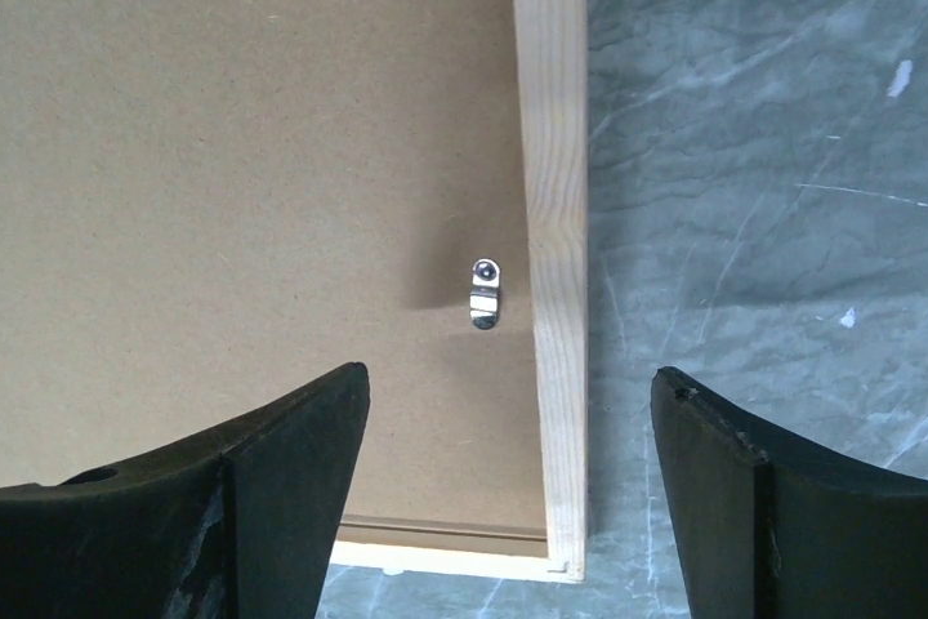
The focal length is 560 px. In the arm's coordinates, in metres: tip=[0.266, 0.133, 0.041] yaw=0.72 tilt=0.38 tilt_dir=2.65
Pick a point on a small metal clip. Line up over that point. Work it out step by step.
Small metal clip: pixel (485, 271)
Spot straight below the gripper: (524, 327)
Error right in the picture: about -0.010 m
Error up in the picture: about 0.018 m
Picture right, in the arm's axes = (cos(yaw), sin(yaw)) = (cos(0.72), sin(0.72)) = (0.752, 0.659)
Picture up, in the arm's axes = (-sin(yaw), cos(yaw)) = (-0.659, 0.752)
Move = error right * picture right + error up * picture up = -0.010 * (0.752, 0.659) + 0.018 * (-0.659, 0.752) = (-0.019, 0.007) m
Target = tip + move = (0.266, 0.133) + (-0.019, 0.007) = (0.247, 0.140) m
Distance to move = sqrt((-0.019)^2 + 0.007^2) = 0.02025 m
Lined up to begin with (within 0.02 m)? 0.02025 >= 0.02, so no
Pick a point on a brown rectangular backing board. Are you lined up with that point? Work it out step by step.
Brown rectangular backing board: pixel (249, 186)
Spot straight below the gripper: (524, 327)
Error right in the picture: about -0.079 m
Error up in the picture: about 0.042 m
Picture right, in the arm's axes = (cos(yaw), sin(yaw)) = (cos(0.72), sin(0.72)) = (0.752, 0.659)
Picture up, in the arm's axes = (-sin(yaw), cos(yaw)) = (-0.659, 0.752)
Move = error right * picture right + error up * picture up = -0.079 * (0.752, 0.659) + 0.042 * (-0.659, 0.752) = (-0.087, -0.020) m
Target = tip + move = (0.266, 0.133) + (-0.087, -0.020) = (0.179, 0.113) m
Distance to move = sqrt((-0.087)^2 + (-0.020)^2) = 0.089 m
Lined up (within 0.02 m)? 0.089 >= 0.02, so no
